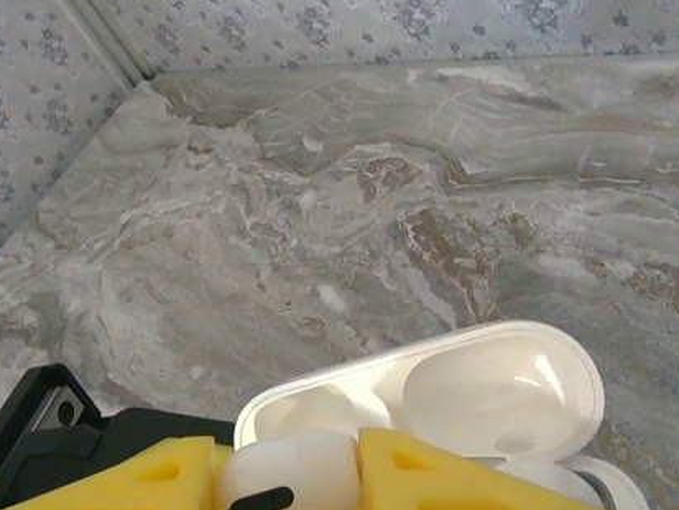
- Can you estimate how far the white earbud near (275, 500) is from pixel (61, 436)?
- 0.077m.
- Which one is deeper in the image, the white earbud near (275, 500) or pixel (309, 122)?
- Pixel (309, 122).
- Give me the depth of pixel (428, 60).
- 0.629m.
